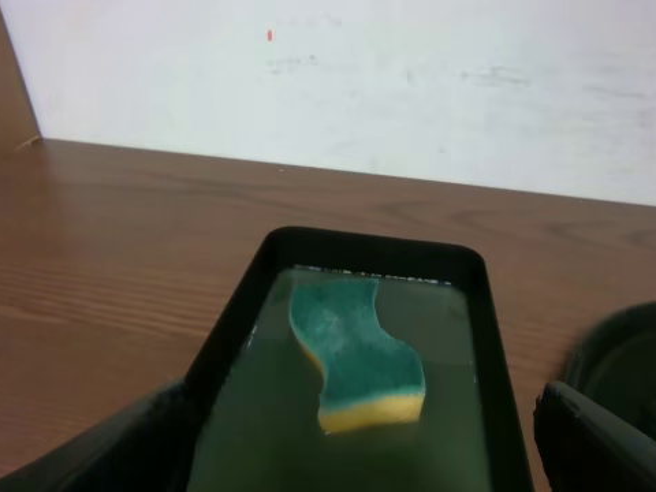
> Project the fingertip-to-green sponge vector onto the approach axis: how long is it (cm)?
14.6
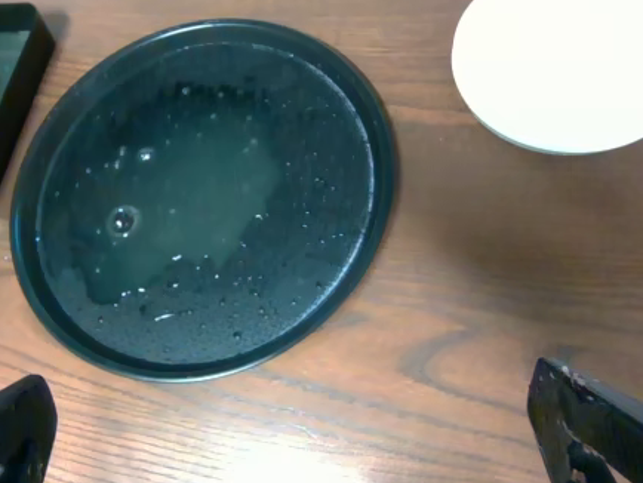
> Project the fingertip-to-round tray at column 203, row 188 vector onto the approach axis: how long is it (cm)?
35.1
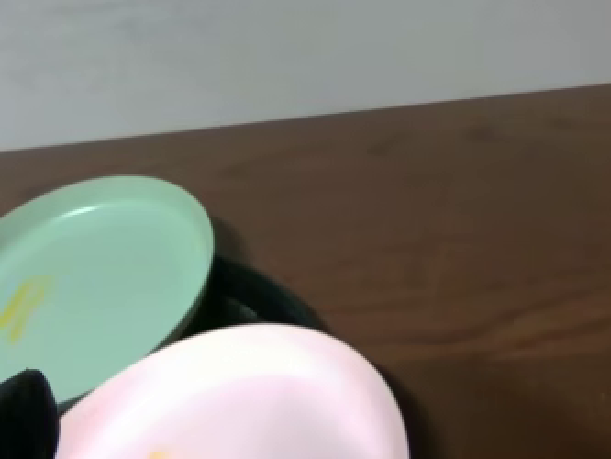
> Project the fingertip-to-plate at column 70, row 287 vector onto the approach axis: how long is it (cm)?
25.2
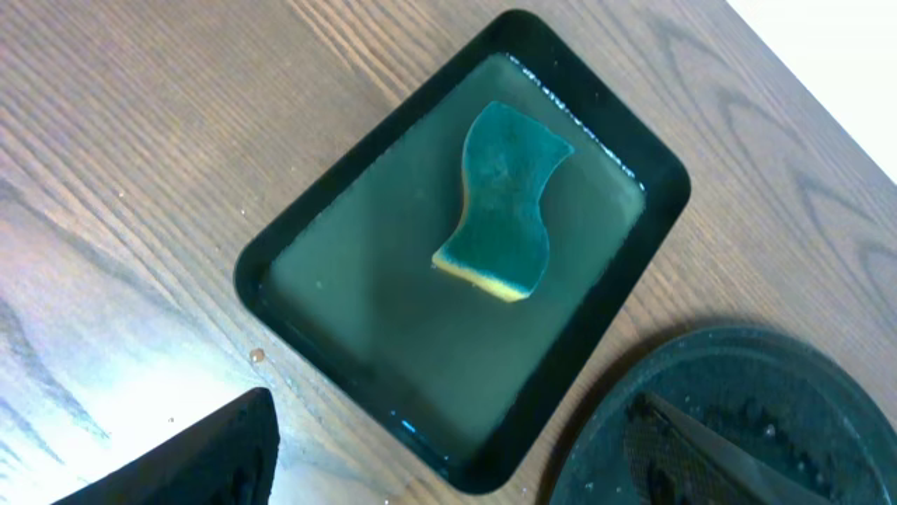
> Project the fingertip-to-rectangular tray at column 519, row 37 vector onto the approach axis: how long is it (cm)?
29.1
